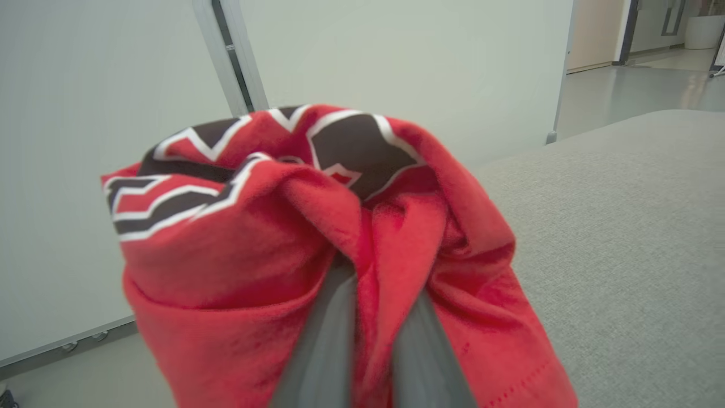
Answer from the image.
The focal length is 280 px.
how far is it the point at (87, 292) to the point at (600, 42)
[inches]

179.2

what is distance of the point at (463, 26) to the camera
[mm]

739

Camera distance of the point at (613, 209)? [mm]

363

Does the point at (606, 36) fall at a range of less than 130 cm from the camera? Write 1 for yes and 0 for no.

0

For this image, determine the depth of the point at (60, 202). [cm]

57.7

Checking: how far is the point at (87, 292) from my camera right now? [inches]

26.4

